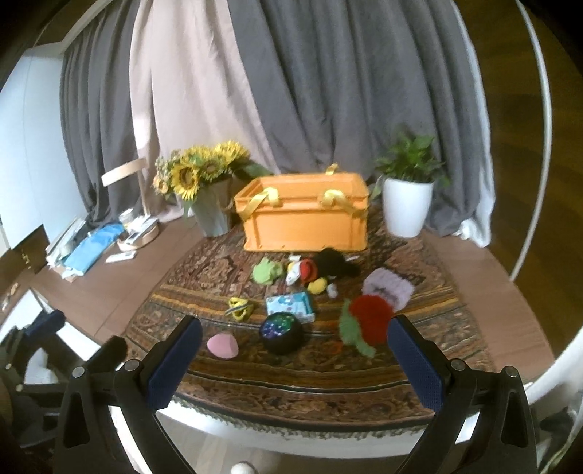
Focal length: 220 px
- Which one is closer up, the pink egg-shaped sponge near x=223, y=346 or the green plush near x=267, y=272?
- the pink egg-shaped sponge
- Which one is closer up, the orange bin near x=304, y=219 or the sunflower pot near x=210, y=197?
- the orange bin
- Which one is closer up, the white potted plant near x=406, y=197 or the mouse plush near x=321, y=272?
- the mouse plush
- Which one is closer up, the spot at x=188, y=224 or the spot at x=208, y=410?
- the spot at x=208, y=410
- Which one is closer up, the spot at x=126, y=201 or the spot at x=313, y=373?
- the spot at x=313, y=373
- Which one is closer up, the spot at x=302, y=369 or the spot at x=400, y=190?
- the spot at x=302, y=369
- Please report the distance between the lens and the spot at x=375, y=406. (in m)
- 0.22 m
